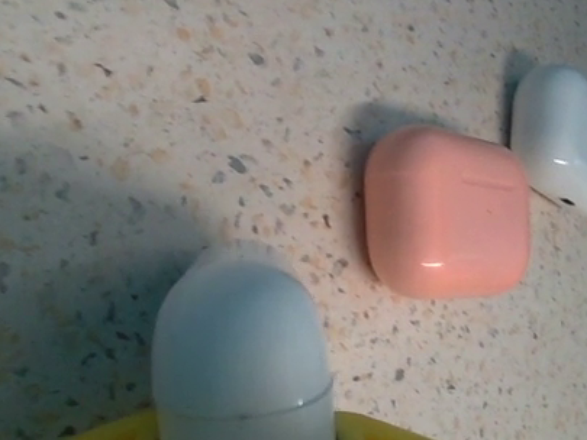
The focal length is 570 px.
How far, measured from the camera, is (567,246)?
230 mm

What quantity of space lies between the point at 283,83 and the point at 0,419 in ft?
0.30

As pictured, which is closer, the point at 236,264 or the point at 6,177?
the point at 236,264

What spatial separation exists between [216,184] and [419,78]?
0.08 metres

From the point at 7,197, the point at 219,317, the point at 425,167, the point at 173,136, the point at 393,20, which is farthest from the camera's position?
the point at 393,20

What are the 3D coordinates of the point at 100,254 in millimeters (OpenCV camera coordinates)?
(-35, 6, 101)

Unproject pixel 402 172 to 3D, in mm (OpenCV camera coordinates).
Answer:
(26, -11, 138)

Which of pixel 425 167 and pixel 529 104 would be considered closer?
pixel 425 167

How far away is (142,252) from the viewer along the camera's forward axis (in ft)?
0.35

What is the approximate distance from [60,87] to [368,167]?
0.08 meters

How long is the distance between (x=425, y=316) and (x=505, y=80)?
0.318 ft

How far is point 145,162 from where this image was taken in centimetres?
10.9

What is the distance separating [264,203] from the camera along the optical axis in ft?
0.42

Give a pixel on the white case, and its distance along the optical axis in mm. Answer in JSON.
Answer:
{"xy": [244, 424], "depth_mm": 58}

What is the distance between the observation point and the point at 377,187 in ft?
0.46

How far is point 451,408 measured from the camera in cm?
16.8

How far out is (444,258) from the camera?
140 millimetres

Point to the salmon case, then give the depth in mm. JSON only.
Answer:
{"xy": [447, 213], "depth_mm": 140}

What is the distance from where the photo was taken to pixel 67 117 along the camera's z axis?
0.325ft
